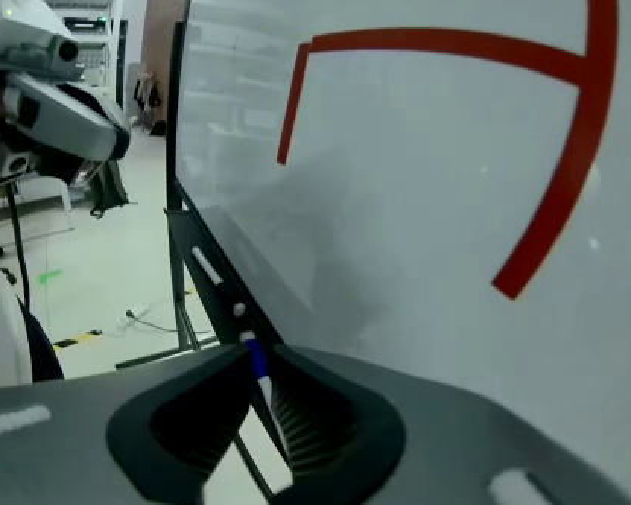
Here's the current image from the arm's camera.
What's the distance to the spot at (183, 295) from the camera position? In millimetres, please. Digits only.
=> 614
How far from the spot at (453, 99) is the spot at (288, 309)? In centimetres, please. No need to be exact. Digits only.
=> 16
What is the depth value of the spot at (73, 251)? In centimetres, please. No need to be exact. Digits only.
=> 89
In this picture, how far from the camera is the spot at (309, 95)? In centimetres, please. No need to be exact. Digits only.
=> 12
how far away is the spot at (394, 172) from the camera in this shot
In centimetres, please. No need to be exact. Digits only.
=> 10
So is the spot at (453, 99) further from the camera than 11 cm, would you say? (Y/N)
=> N.
